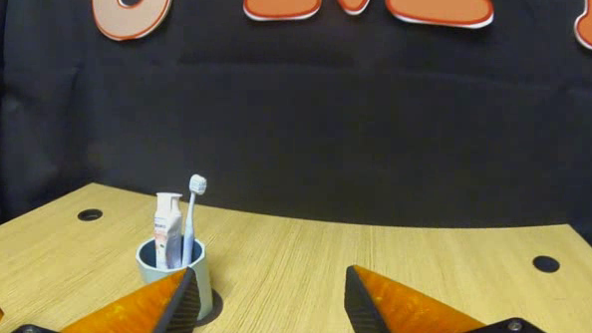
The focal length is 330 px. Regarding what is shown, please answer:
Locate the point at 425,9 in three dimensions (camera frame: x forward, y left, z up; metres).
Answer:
(0.366, -0.185, 0.238)

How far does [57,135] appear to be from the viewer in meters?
0.612

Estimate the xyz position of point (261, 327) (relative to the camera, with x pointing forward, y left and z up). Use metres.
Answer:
(0.323, 0.034, -0.210)

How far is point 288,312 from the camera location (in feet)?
1.151

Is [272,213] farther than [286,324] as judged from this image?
Yes

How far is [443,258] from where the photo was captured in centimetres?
44.4

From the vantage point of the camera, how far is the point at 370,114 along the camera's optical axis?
0.458m

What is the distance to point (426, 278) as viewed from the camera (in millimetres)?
404

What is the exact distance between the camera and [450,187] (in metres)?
0.483

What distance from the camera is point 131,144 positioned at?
1.918ft

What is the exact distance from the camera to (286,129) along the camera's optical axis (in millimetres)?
500

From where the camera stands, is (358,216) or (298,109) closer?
(298,109)

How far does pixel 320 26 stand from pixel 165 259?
1.298ft

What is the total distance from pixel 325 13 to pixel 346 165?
264mm

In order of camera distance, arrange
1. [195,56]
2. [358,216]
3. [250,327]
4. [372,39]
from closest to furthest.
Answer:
[250,327]
[372,39]
[195,56]
[358,216]

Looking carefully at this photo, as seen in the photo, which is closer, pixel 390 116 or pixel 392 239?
pixel 390 116

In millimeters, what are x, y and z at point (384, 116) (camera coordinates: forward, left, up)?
(455, -131, 82)

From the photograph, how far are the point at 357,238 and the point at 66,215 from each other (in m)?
0.556

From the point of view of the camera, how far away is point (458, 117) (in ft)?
1.405

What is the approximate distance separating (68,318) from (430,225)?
576 mm

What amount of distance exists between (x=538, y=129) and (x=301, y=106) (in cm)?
39.3

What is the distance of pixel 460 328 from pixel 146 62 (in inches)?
23.44

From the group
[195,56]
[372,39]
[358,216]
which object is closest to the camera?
[372,39]
